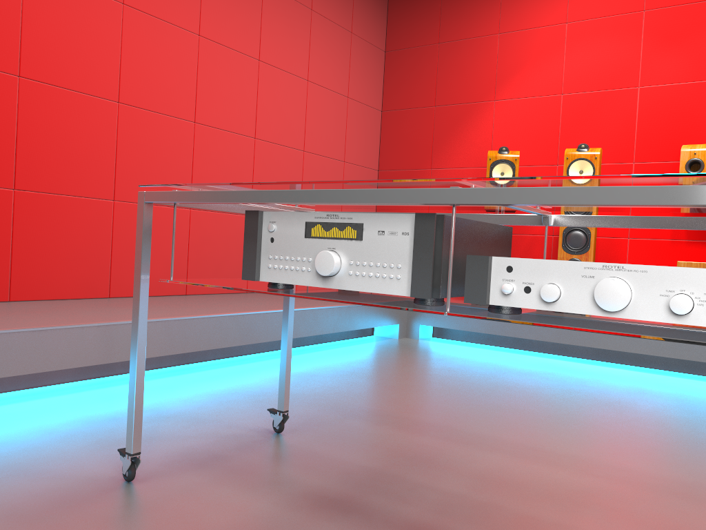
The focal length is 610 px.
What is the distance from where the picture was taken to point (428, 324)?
158 inches

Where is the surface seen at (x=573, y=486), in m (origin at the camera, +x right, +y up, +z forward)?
(0.56, -0.56, 1.56)

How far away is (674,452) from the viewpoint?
190cm

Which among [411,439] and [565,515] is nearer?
[565,515]

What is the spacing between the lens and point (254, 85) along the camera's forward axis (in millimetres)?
3907

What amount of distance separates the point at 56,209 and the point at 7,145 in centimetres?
35

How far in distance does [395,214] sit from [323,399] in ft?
4.56

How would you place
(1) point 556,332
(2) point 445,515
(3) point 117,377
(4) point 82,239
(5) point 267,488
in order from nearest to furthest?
(2) point 445,515 < (5) point 267,488 < (3) point 117,377 < (4) point 82,239 < (1) point 556,332

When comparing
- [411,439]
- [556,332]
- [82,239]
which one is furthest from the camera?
[556,332]

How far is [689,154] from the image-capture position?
3.67 metres

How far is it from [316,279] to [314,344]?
2.49m

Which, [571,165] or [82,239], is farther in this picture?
[571,165]

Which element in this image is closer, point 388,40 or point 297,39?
point 297,39

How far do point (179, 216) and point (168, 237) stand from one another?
5.5 inches

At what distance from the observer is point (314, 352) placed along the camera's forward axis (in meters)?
3.34

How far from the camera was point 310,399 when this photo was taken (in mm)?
2301

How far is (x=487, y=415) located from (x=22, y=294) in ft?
6.91

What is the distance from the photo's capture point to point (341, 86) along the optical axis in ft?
15.4

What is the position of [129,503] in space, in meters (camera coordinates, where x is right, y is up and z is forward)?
(-0.48, -0.51, 1.31)

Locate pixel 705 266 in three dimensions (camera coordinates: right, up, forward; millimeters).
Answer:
(1891, -9, 3279)

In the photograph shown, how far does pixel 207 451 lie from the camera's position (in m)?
1.66

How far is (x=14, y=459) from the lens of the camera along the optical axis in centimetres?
153

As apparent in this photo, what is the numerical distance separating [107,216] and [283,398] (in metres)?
1.77
